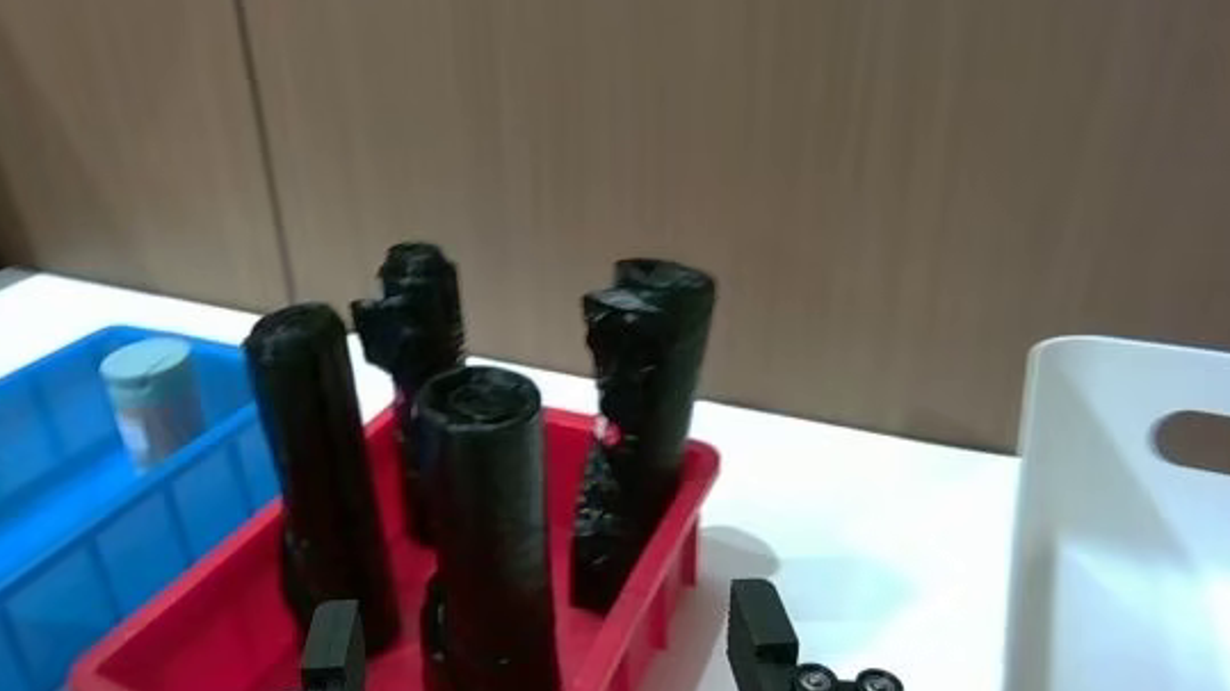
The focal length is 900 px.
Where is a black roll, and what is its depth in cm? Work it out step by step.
Position in the image: (491, 671)
Edges: (436, 572), (548, 565)
Span in pixels = sqrt((548 - 436)^2 + (572 - 565)^2) = 112 px
Actual span ≈ 3.9 cm
Depth = focal length * actual span / span in pixels = 900 * 3.9 / 112 = 31.3 cm
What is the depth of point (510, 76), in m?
0.591
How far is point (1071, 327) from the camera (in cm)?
49.4
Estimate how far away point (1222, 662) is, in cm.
38.5
